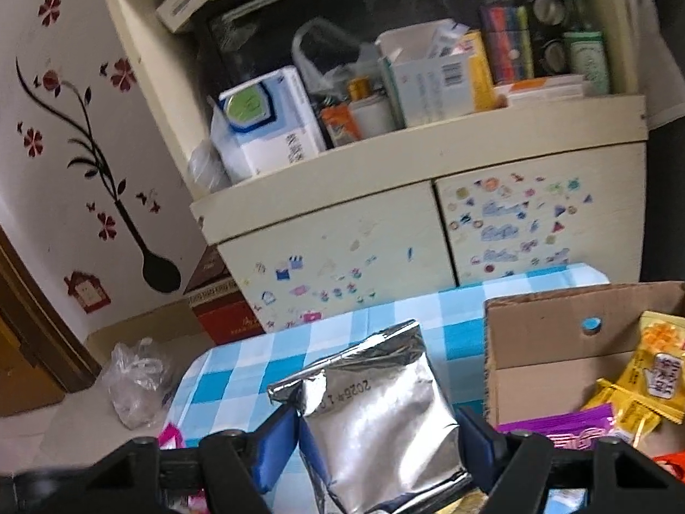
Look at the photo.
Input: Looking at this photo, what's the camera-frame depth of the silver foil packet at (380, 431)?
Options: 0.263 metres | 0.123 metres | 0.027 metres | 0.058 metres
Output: 0.123 metres
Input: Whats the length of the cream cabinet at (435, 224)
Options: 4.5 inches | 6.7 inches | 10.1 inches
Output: 10.1 inches
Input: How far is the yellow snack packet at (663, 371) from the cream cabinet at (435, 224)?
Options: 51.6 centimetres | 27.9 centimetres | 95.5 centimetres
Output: 27.9 centimetres
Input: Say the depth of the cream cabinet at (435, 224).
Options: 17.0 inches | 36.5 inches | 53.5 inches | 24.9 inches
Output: 17.0 inches
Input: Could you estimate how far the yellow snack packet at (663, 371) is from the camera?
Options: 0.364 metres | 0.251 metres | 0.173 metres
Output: 0.251 metres
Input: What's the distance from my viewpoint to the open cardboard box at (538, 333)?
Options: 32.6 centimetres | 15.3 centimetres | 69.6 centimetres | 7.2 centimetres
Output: 32.6 centimetres
